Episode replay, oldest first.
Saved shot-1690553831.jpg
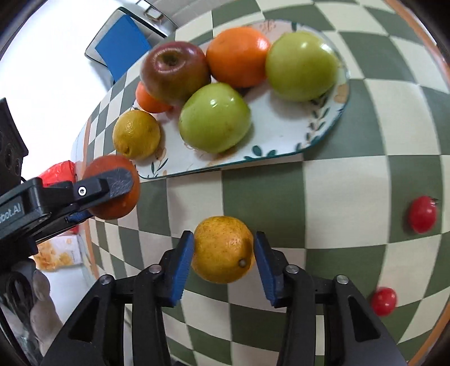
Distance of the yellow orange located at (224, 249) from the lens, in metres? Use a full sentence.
From the viewpoint of this photo, the yellow orange located at (224, 249) is 0.102 meters away.
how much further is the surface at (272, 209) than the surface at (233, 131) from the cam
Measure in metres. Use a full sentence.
With the surface at (233, 131) set to zero depth, the surface at (272, 209) sits at 0.029 meters.
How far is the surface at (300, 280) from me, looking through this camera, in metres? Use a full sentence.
The distance between the lens and the surface at (300, 280) is 0.063 meters.
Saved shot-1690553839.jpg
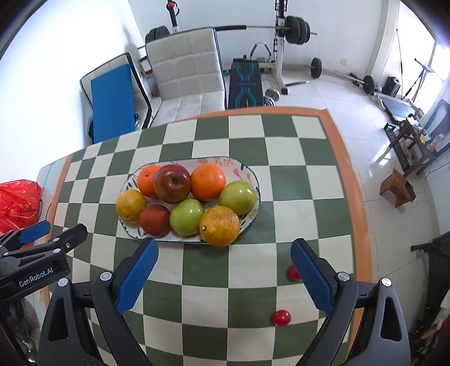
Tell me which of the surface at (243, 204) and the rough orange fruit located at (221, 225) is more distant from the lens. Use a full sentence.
Seen from the camera, of the surface at (243, 204) and the rough orange fruit located at (221, 225) the further one is the surface at (243, 204).
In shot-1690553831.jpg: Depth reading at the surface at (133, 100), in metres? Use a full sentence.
Looking through the camera, the surface at (133, 100) is about 0.264 meters away.
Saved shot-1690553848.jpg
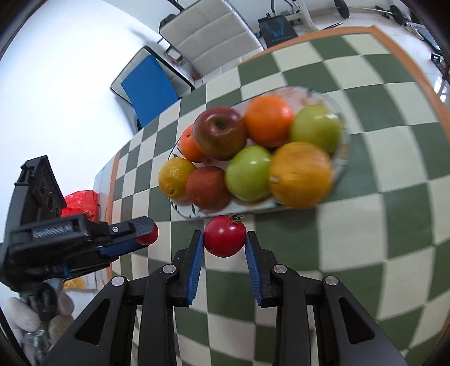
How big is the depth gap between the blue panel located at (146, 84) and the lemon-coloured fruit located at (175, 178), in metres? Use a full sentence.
The blue panel located at (146, 84) sits deeper in the scene than the lemon-coloured fruit located at (175, 178), by 0.541 meters.
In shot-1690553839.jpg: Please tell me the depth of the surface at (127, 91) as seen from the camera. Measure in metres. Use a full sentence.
The surface at (127, 91) appears at a camera distance of 0.722 meters.
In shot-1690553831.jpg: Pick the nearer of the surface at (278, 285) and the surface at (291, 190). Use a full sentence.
In the comparison between the surface at (278, 285) and the surface at (291, 190), the closer to the camera is the surface at (278, 285).
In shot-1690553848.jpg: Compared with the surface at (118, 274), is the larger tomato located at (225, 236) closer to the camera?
Yes.
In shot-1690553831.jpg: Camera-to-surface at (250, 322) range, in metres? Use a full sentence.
The distance between the lens and the surface at (250, 322) is 0.158 meters.
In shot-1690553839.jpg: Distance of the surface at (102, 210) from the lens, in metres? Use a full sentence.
Relative to the camera, the surface at (102, 210) sits at a depth of 0.337 meters.
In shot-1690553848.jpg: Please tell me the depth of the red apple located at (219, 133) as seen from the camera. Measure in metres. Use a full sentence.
The depth of the red apple located at (219, 133) is 0.169 meters.
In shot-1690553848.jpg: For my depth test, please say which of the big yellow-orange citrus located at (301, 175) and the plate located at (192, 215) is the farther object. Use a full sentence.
Checking the big yellow-orange citrus located at (301, 175) against the plate located at (192, 215), the farther from the camera turns out to be the plate.
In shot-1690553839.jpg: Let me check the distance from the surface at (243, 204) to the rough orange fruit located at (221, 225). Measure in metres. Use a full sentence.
The estimated distance from the rough orange fruit located at (221, 225) to the surface at (243, 204) is 0.054 meters.
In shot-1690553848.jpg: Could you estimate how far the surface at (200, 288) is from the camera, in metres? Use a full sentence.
Along the camera's viewing axis, the surface at (200, 288) is 0.234 meters out.
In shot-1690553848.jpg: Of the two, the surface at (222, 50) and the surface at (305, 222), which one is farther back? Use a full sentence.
Given the surface at (222, 50) and the surface at (305, 222), the farther one from the lens is the surface at (222, 50).
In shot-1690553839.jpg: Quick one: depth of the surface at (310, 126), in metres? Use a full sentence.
In camera coordinates, the surface at (310, 126) has a depth of 0.366 meters.
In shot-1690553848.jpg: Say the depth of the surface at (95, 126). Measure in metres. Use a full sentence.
The surface at (95, 126) appears at a camera distance of 0.748 meters.
